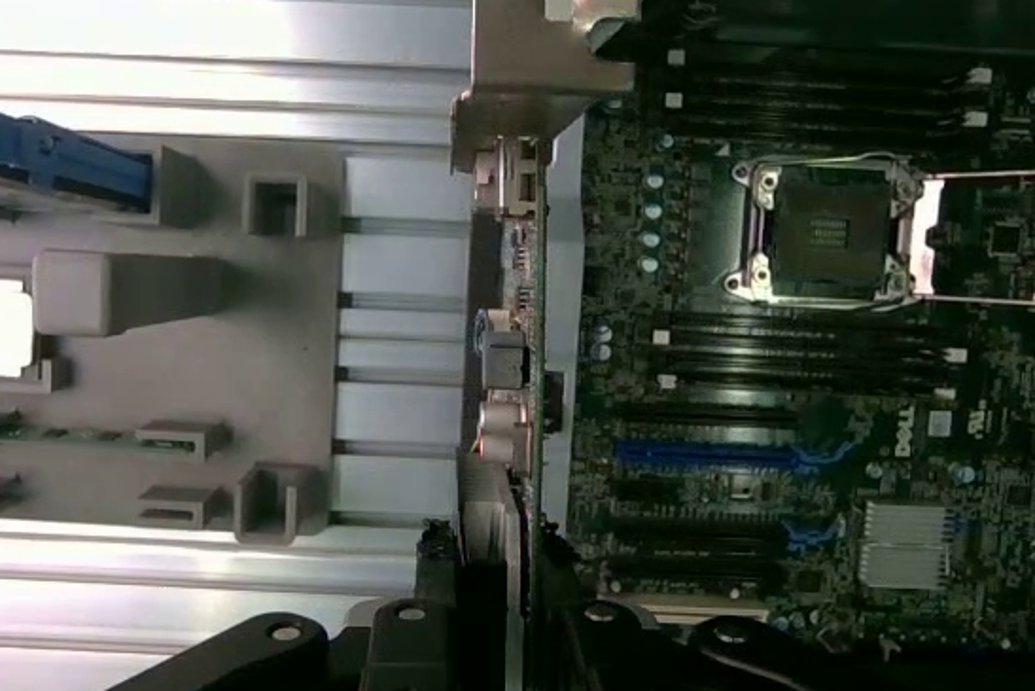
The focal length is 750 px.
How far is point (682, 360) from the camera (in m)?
0.377
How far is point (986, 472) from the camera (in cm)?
38.4
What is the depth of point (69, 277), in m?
0.251
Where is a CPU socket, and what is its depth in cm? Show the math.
Position in the image: (827, 220)
Endpoints: (744, 224), (908, 235)
Apparent size = √((908 − 744)² + (235 − 224)²) = 164 px
Actual size ≈ 8.2 cm
Depth = focal length × actual size / apparent size = 750 × 8.2 / 164 = 37.5 cm
